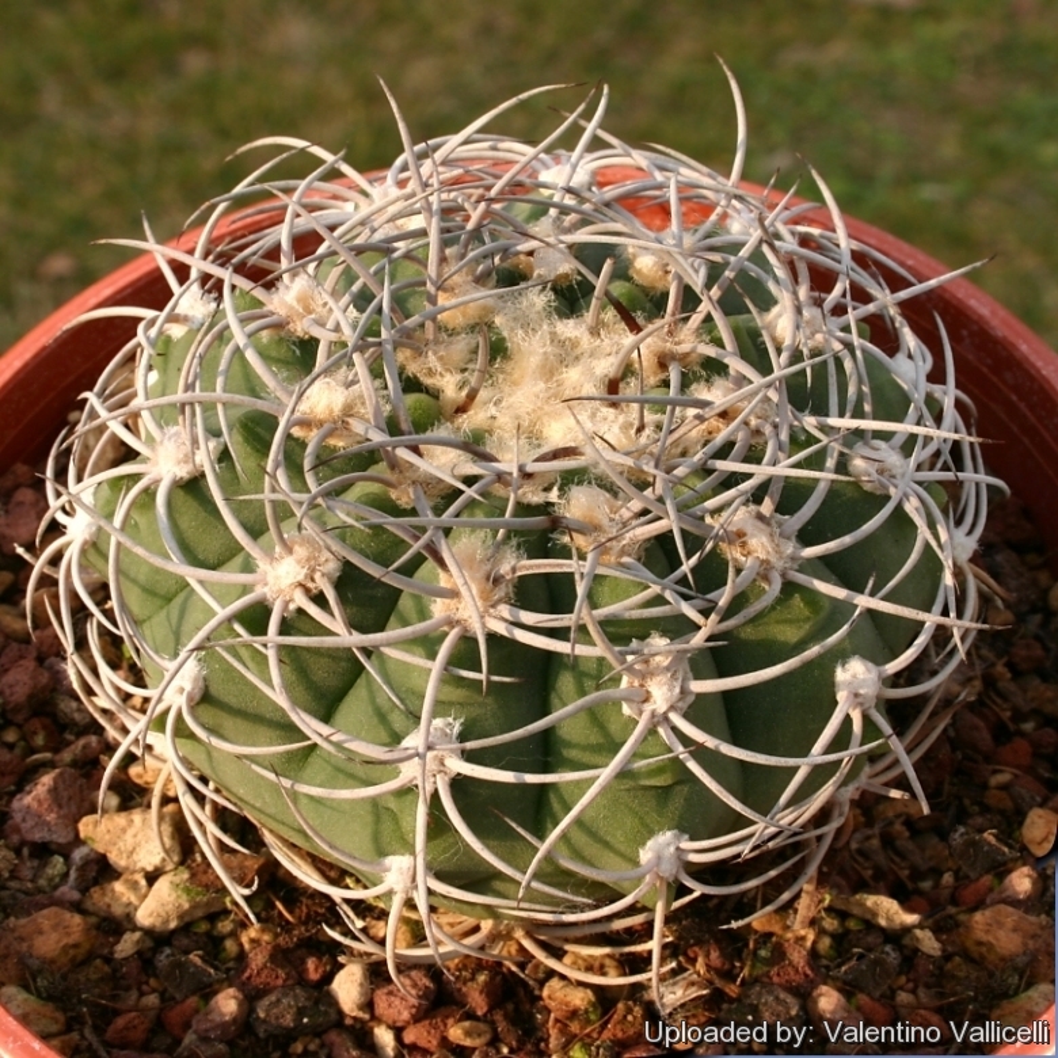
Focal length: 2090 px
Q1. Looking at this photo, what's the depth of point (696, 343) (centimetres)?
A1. It's 20.8cm away.

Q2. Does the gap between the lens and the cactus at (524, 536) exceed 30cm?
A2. No

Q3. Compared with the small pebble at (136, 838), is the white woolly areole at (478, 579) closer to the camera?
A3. Yes

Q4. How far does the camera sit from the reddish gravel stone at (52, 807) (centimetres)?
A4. About 23.8cm.

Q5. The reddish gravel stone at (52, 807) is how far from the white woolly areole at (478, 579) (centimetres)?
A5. About 7.2cm.

